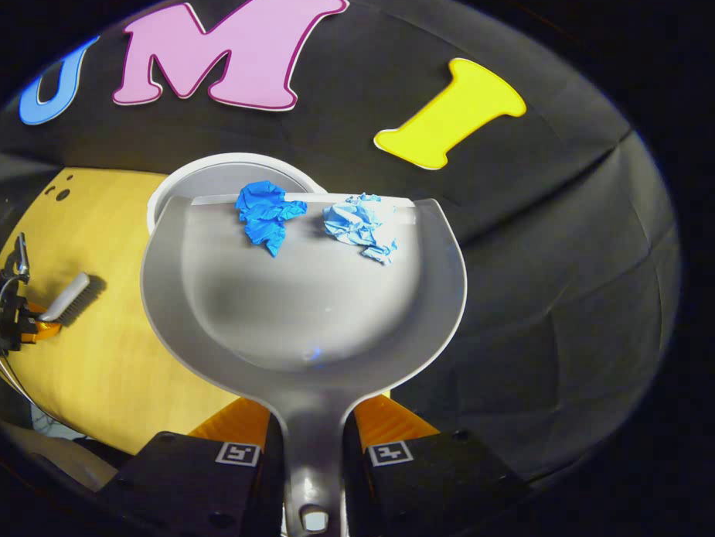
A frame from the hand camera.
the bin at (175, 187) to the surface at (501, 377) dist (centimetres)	97.8
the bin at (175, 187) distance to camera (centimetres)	24.2
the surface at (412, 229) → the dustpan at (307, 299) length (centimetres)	10.1
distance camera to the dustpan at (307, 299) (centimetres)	16.2
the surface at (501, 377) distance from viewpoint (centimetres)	64.4
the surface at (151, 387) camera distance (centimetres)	26.0
